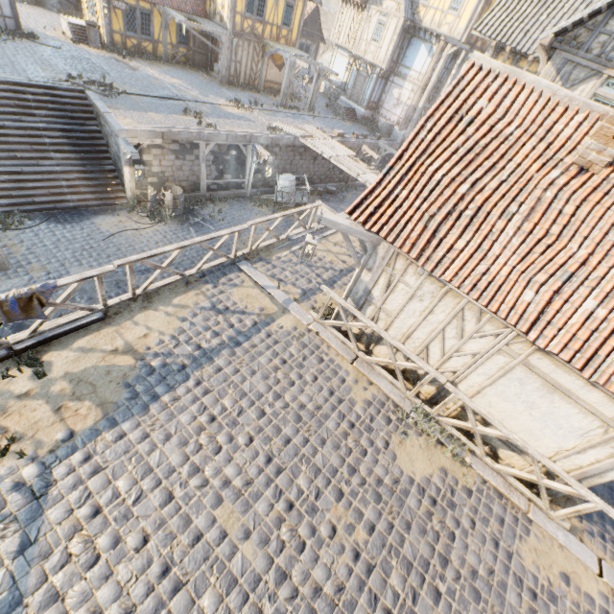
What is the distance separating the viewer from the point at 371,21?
23500mm

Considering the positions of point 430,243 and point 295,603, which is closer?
point 295,603

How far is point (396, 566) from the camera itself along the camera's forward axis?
4.95m

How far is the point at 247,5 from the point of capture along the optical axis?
1967 centimetres

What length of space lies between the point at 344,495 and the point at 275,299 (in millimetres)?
4820

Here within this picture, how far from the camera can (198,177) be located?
16.0 meters

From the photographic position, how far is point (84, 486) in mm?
4473

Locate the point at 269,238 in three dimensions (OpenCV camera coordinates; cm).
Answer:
(-200, -361, 1617)

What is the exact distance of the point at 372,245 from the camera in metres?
6.51

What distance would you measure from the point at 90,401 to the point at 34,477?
1217mm

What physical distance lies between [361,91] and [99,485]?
1208 inches

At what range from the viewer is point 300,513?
199 inches

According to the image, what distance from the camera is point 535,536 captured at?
235 inches

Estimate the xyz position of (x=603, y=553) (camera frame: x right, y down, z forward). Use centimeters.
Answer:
(595, 493, 615)

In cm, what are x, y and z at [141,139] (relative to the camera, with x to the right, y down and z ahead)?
(-710, -718, 1317)

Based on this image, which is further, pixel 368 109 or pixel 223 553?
pixel 368 109

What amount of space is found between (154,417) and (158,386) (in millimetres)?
619

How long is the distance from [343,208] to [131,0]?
58.2 ft

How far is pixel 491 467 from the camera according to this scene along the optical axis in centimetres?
667

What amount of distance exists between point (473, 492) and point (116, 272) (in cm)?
1286

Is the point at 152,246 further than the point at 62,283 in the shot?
Yes

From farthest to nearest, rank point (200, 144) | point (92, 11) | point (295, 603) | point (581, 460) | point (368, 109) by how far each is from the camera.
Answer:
point (368, 109)
point (92, 11)
point (200, 144)
point (581, 460)
point (295, 603)

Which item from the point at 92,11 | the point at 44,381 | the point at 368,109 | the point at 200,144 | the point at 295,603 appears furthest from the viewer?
the point at 368,109
